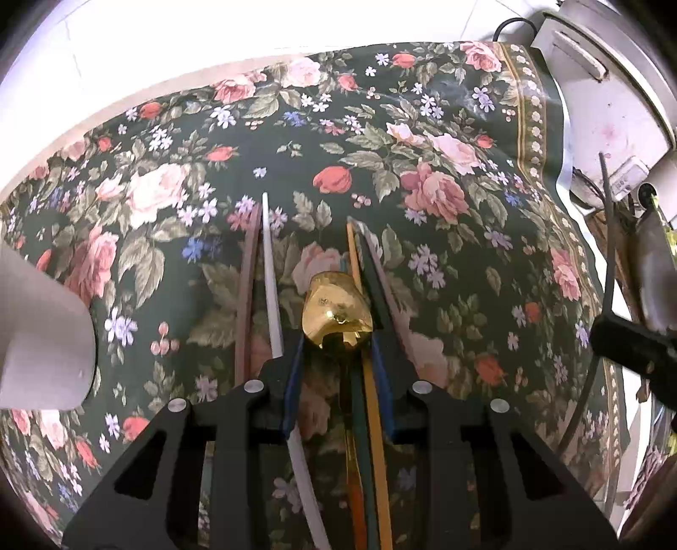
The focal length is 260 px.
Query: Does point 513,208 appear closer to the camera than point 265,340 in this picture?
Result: No.
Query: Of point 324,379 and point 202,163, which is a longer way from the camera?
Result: point 202,163
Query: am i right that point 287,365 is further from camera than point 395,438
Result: Yes.
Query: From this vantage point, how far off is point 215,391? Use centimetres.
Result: 11.1
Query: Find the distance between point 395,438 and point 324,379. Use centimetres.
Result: 6.4
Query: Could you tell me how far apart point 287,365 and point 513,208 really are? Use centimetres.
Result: 22.7
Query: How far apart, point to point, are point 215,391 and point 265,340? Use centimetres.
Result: 3.9
